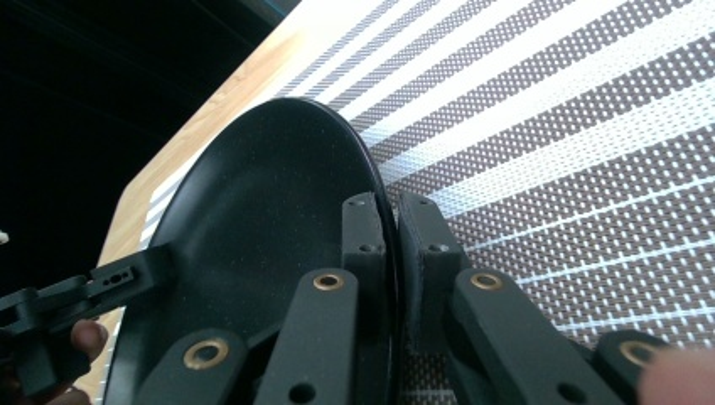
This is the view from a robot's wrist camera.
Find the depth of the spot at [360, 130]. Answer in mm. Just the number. 172
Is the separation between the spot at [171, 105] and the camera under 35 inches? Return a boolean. False
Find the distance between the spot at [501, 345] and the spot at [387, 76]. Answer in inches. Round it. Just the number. 6
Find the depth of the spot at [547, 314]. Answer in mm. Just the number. 91
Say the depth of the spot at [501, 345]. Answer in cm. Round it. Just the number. 6
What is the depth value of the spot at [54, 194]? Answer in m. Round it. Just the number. 1.03
